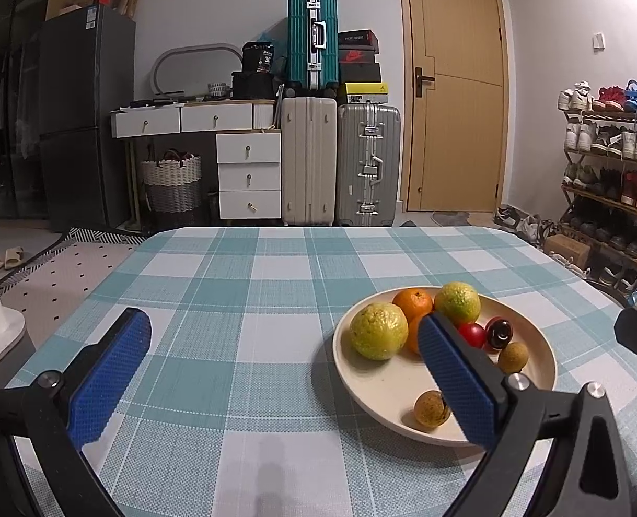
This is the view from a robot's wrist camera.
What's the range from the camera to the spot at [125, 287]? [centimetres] 38.4 cm
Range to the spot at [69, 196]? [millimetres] 1742 mm
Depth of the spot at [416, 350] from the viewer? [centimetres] 29.4 cm
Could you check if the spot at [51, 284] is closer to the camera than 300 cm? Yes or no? Yes
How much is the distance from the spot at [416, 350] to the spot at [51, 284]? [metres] 1.692 m
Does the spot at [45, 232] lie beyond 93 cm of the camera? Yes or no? Yes
